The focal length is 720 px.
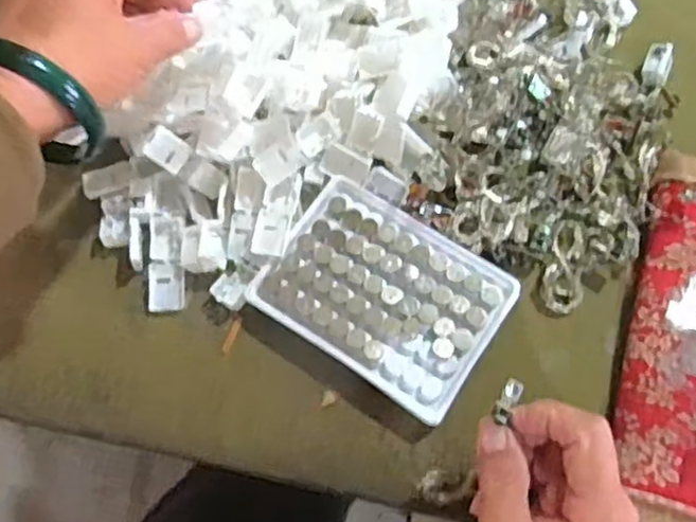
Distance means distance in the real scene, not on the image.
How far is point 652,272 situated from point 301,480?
0.226 meters

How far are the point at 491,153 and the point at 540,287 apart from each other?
88 millimetres

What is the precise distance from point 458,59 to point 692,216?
0.559 ft

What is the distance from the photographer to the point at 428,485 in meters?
0.363

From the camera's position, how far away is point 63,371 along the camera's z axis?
41.6 cm

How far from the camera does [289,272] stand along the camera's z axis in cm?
41.0

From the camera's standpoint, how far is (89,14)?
33.0 cm

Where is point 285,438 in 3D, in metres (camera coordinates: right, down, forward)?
(-0.032, 0.096, 0.395)

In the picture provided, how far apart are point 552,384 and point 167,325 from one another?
8.76 inches

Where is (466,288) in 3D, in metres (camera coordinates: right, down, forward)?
(0.068, 0.015, 0.402)

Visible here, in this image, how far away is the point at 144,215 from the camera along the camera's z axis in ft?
1.406

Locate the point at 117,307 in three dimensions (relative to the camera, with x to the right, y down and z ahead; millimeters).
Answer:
(-132, 27, 429)

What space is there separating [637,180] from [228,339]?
26.3cm

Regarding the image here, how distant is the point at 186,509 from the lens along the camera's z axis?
59.8cm

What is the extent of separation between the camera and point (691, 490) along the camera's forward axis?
35.4cm

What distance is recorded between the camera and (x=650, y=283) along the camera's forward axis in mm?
397

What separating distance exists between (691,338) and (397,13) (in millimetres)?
259

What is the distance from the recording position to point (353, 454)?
39.0 centimetres
